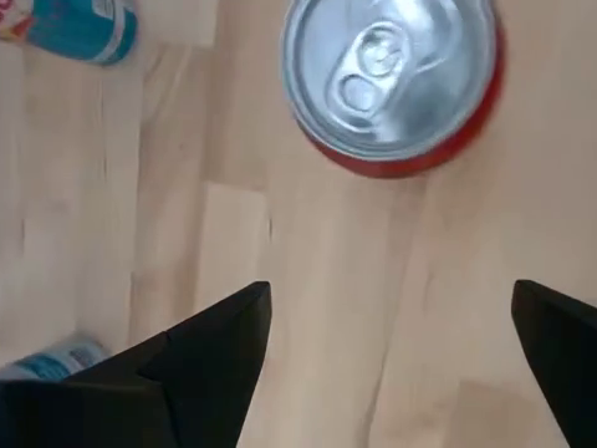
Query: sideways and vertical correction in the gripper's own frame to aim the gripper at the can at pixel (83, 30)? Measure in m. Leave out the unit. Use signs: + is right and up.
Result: -0.155, 0.078
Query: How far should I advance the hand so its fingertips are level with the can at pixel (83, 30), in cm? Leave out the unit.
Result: 13.7
